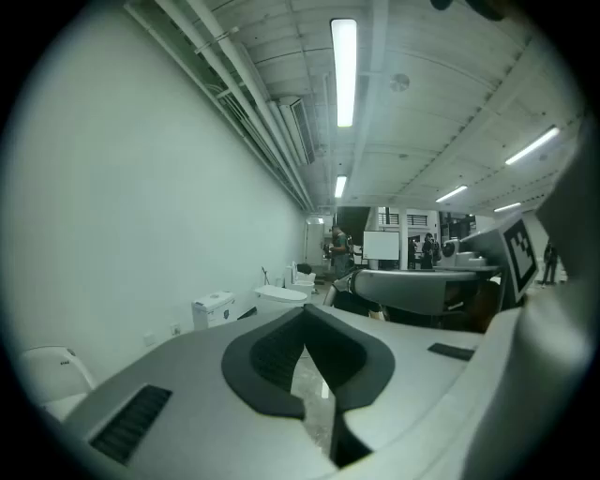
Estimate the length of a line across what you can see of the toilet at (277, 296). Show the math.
Actual size ≈ 53.4 cm
Edges: (257, 300), (301, 292)
Size in the image = √((301 − 257)² + (300 − 292)²) = 45 px
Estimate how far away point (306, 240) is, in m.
3.898
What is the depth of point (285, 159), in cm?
185.1
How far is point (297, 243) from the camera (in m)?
3.736
